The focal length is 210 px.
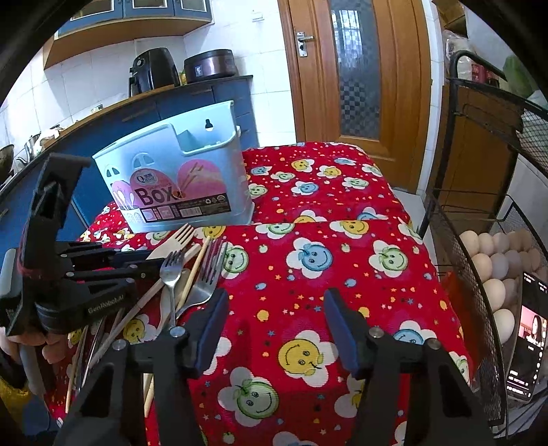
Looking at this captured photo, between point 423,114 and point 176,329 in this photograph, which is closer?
point 176,329

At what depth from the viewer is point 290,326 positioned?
140 millimetres

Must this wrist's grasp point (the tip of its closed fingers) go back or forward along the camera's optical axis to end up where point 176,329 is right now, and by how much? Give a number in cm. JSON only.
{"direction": "back", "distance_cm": 5.4}

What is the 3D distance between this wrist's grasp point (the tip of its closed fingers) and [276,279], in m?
0.045

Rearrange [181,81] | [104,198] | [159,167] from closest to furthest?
1. [159,167]
2. [104,198]
3. [181,81]

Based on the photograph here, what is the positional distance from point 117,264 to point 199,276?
0.084 meters

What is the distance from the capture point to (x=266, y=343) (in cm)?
13.3

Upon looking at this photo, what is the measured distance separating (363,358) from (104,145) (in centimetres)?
81.3

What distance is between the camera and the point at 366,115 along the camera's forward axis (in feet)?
3.391

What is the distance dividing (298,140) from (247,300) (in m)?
1.367

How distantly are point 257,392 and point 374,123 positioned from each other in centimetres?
138.2

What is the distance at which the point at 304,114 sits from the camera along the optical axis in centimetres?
117.4

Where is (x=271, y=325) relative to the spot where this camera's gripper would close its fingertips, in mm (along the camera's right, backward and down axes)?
(-4, -14, 26)

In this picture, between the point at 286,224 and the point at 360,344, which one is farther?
the point at 286,224

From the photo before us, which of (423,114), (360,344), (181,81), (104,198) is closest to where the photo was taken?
(360,344)

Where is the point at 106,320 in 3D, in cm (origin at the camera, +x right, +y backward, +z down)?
(-17.3, -15.1, 8.4)

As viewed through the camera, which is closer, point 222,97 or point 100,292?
point 100,292

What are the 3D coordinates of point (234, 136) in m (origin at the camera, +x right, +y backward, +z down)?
(-0.041, -0.193, -0.104)

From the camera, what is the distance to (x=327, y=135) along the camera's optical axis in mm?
1222

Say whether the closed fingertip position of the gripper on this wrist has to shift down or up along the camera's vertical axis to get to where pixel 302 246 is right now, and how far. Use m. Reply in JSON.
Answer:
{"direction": "up", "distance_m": 0.029}

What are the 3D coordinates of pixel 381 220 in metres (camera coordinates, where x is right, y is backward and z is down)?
(0.113, -0.203, -0.019)

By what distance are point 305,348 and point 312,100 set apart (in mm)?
1355

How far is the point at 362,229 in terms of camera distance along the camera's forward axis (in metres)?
0.195

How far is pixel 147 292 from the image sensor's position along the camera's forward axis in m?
0.155

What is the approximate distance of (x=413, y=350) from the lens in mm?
62

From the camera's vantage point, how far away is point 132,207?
0.226 metres

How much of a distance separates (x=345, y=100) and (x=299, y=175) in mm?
1080
